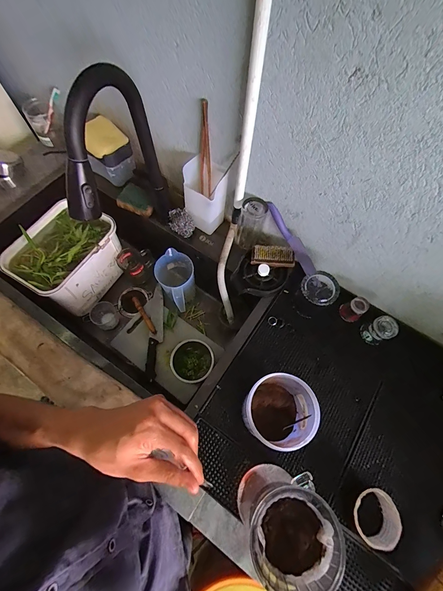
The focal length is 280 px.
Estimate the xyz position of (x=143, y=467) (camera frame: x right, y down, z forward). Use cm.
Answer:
(-7.9, 17.4, 27.9)

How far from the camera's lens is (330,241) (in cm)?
61.3

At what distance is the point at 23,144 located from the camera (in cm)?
96.2

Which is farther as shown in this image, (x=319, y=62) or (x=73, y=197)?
(x=73, y=197)

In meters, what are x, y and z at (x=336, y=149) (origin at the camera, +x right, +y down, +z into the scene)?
(0.188, -0.238, 0.452)

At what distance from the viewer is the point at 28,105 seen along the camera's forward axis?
0.804m

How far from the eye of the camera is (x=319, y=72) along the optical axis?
15.00 inches

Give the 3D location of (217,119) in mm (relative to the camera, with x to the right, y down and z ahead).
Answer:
(-8, -350, 549)

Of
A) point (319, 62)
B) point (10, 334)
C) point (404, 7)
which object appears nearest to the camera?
point (404, 7)

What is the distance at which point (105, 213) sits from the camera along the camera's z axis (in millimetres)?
757

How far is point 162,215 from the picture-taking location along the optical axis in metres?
0.723

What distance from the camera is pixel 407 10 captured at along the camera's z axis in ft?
0.963

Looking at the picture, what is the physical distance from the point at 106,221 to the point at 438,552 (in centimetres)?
102.1

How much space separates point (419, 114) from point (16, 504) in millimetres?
651

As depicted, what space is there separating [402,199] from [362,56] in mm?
213

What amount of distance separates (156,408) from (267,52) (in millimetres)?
498

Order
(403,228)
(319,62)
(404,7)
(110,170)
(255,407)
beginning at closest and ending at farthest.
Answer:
(404,7)
(319,62)
(403,228)
(255,407)
(110,170)

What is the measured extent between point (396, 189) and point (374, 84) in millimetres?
157

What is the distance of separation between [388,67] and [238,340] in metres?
0.519

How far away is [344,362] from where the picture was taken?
63.1cm

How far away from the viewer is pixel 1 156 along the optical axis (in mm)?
763

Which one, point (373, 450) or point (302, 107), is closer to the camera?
point (302, 107)

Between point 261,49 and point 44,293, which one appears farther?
point 44,293
